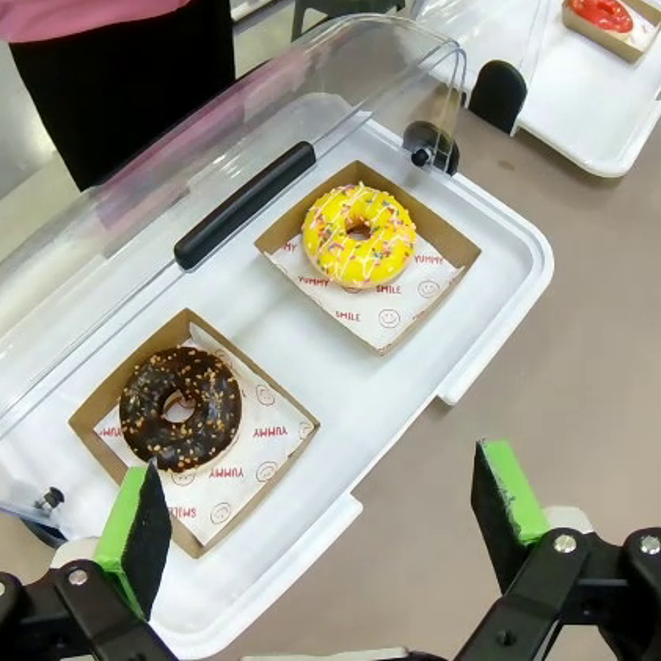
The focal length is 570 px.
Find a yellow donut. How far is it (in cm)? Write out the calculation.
Location: (371, 261)
Endpoints: (317, 199), (399, 272)
Size in pixels = sqrt((399 - 317)^2 + (272 - 199)^2) = 110 px
True size ≈ 9.2 cm
Distance = focal length * true size / size in pixels = 570 * 9.2 / 110 = 47.7 cm
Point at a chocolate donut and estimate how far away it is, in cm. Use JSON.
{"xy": [186, 445], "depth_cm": 38.4}
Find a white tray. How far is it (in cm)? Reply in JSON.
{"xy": [211, 598], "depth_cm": 36.1}
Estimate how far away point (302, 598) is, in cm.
36.7
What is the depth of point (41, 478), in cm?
39.1
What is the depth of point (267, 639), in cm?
35.3
